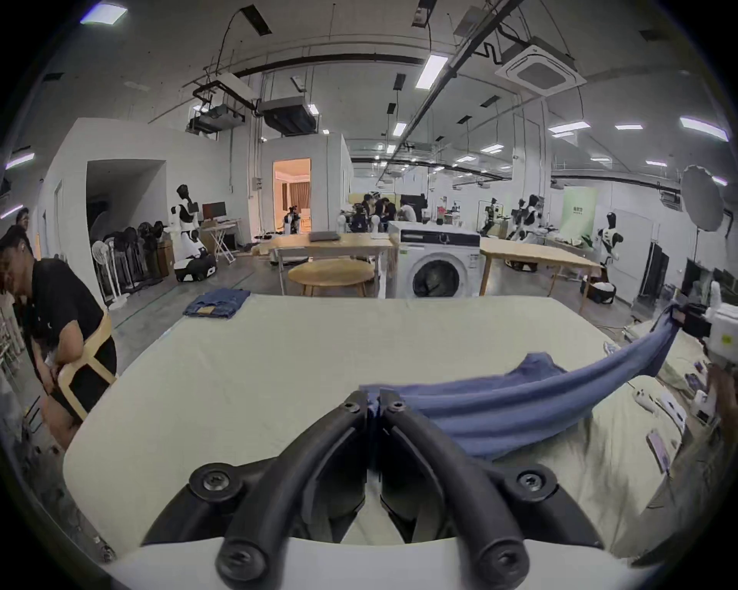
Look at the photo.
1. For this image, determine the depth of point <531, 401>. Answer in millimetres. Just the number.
353
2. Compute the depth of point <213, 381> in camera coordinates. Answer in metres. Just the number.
0.455
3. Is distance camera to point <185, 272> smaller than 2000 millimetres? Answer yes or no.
No
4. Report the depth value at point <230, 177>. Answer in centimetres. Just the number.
447.6
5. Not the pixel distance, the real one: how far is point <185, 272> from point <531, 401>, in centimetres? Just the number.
393.3
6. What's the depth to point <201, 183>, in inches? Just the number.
147.4
